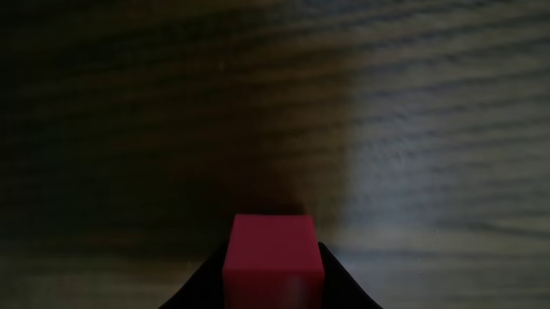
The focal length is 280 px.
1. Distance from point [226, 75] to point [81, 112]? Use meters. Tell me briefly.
Roughly 0.046 m in a straight line.
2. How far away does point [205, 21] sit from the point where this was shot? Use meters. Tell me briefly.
Its depth is about 0.077 m.
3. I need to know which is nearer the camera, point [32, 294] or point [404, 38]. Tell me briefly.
Point [404, 38] is the nearer one.
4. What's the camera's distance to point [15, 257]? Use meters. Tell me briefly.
I'd say 0.100 m.
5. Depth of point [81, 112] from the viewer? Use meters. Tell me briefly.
Roughly 0.084 m.
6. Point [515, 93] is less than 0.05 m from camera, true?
no
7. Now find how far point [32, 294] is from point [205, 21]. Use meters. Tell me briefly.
Estimated: 0.121 m.
